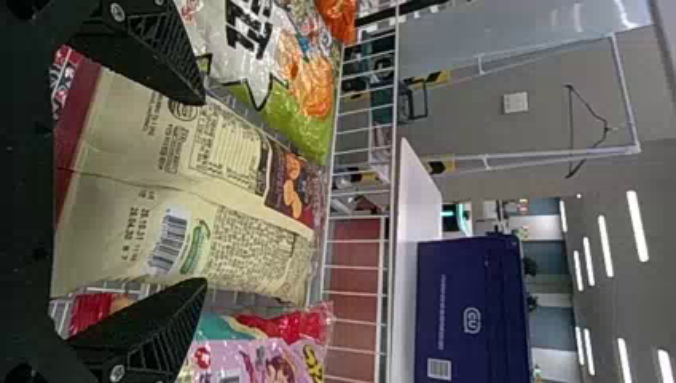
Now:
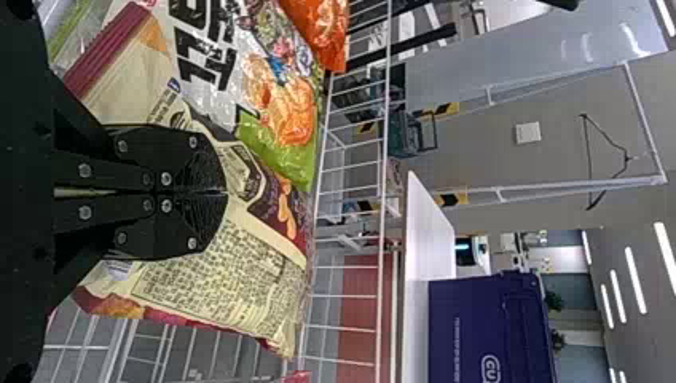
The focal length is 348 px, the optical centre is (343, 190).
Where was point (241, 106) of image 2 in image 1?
[274, 75]
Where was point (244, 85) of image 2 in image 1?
[277, 56]
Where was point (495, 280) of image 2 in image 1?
[479, 240]
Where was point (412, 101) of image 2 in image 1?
[404, 69]
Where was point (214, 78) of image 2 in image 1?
[253, 48]
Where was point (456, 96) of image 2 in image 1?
[450, 64]
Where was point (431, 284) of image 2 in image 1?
[420, 245]
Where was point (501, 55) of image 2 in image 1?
[493, 23]
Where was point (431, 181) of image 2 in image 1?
[420, 148]
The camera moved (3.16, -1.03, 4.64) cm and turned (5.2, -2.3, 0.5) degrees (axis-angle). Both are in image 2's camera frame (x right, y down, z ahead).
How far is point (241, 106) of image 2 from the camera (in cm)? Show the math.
Match in image 1: (274, 75)
Lens distortion: small
Without the rotation = (274, 75) rotated by (-5.2, 2.3, -0.5) degrees = (289, 110)
Disparity in x = 289 − 241 = 48 px
Pixels from centre = 289 − 343 = -54 px
Depth = (focal length × move right − pixels from centre × move ahead) / disparity = (348 × 3.16 − (-54) × 4.64) / 48 = (1099.68 − (-250.56)) / 48 = 1350.24 / 48 = 28.1 cm
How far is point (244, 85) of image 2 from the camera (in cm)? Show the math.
Match in image 1: (277, 56)
Lens distortion: small
Without the rotation = (277, 56) rotated by (-5.2, 2.3, -0.5) degrees = (292, 92)
Disparity in x = 292 − 244 = 48 px
Pixels from centre = 292 − 343 = -51 px
Depth = (focal length × move right − pixels from centre × move ahead) / disparity = (348 × 3.16 − (-51) × 4.64) / 48 = (1099.68 − (-236.64)) / 48 = 1336.32 / 48 = 27.8 cm
